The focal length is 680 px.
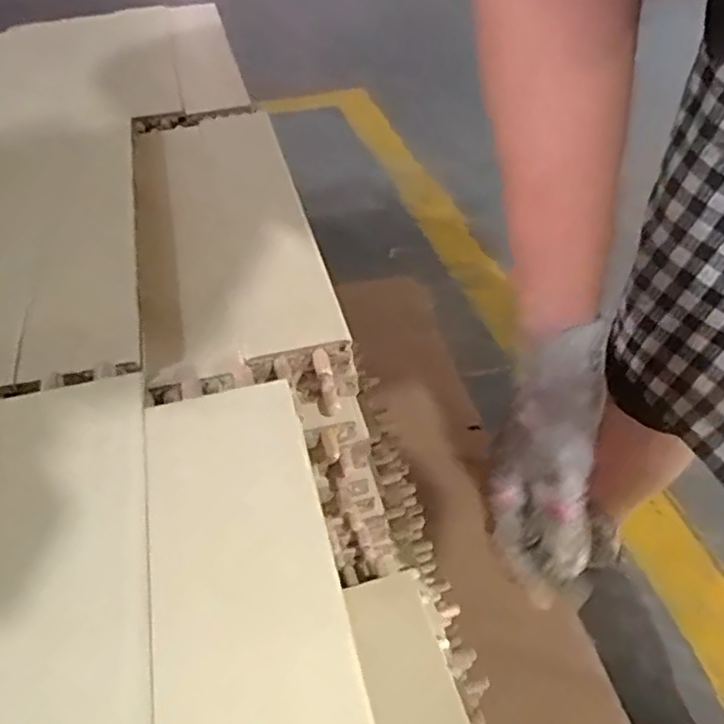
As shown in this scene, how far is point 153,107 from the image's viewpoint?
63.1 cm

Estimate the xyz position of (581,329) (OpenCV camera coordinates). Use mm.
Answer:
(115, -17, 356)

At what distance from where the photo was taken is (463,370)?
3.523ft

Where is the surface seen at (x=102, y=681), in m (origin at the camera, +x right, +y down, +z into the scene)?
(-0.069, 0.085, 0.181)

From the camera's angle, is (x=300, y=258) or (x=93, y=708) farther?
(x=300, y=258)

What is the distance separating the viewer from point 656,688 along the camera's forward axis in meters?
0.82

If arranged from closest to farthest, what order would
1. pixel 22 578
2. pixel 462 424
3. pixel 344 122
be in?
pixel 22 578, pixel 462 424, pixel 344 122

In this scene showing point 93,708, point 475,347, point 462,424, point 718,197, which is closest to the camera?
point 93,708

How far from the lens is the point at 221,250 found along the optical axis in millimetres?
412

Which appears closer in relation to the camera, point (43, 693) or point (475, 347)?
point (43, 693)

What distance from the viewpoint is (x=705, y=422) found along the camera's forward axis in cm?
53.6

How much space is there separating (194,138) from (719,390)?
1.488 ft

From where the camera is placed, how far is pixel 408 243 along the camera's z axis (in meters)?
1.43

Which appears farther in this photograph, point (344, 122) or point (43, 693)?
point (344, 122)

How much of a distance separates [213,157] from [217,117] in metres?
0.07

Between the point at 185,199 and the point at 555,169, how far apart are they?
238mm

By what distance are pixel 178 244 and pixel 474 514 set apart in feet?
1.83

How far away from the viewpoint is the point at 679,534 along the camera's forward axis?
99.8 cm

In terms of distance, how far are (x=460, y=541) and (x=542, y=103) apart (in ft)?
1.95

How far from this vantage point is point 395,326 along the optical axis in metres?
1.07

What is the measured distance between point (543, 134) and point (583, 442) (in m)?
0.16

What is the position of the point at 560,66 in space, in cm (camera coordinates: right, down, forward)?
(9.5, -14.2, 32.5)

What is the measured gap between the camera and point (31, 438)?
245 mm
